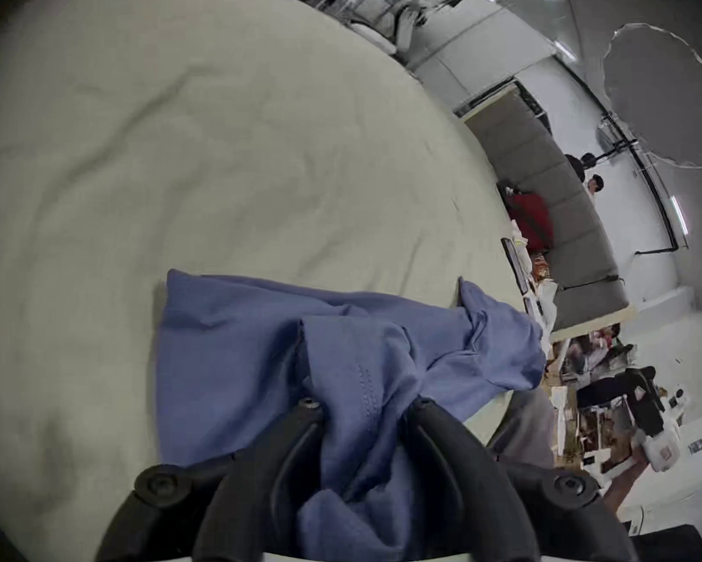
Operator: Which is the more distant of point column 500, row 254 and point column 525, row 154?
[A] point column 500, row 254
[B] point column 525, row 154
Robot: B
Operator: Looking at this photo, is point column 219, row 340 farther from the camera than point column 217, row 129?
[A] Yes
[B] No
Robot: B
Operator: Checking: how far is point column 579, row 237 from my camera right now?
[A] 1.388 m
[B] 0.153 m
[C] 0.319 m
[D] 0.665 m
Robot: D
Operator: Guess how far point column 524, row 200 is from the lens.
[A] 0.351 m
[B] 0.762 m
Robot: B
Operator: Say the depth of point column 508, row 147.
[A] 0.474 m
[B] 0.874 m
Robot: B
